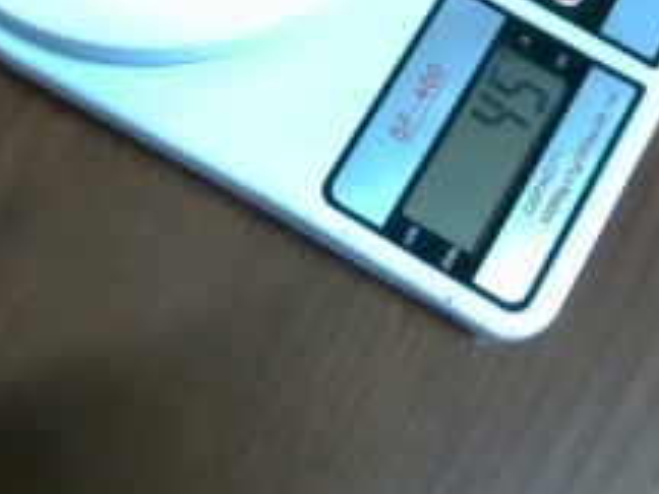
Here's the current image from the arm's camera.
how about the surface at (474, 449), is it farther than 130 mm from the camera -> Yes.
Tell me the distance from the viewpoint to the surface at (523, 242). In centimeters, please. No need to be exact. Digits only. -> 24
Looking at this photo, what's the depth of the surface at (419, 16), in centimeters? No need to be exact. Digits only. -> 25
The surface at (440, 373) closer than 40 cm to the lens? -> Yes.
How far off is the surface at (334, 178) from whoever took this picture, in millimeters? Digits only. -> 241
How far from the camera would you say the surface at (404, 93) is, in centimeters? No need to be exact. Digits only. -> 25
